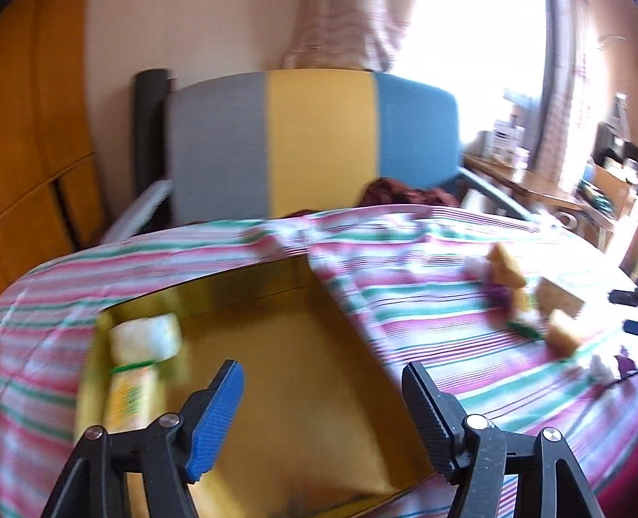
[request] how far is it the gold tray seen at x=287, y=349 to the surface at x=186, y=77
In centimeters, please. A rough figure will do.
[reply] 122 cm.
[request] Estimate depth: the gold tray seen at x=287, y=349. In centimeters, please. A rough figure will do.
[reply] 29 cm.
[request] Looking at this photo, what's the depth of the surface at x=299, y=303, in centimeters? A rough figure will do.
[reply] 34 cm.
[request] Is the gap between the camera and the surface at x=135, y=309 smaller than 60 cm? Write 1 for yes and 0 for no.
[reply] 1
[request] How far would I have to move to get from the surface at x=455, y=165 to the surface at x=299, y=303 in a straight line, in centimeters? A rough figure will do.
[reply] 98 cm.
